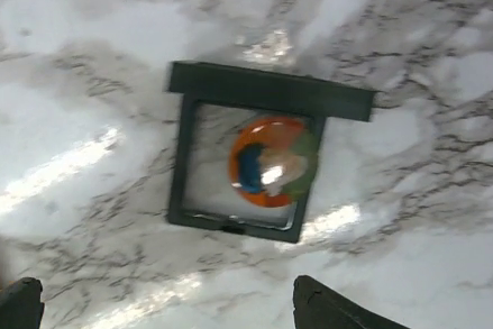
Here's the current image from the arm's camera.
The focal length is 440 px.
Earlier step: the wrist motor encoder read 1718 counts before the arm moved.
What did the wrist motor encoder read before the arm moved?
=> 1718 counts
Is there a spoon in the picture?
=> No, there isn't.
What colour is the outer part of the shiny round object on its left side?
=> It is orange.
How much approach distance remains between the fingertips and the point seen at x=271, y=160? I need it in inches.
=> Approx. 3.1 inches.
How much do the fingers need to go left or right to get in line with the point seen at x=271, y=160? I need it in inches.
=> 1.9 inches right.
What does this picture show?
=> A dark, square frame with a wider bar along its top edge lies on a marble-patterned surface, with a shiny round orange, blue and green object inside it and gripper fingers at the bottom edge.
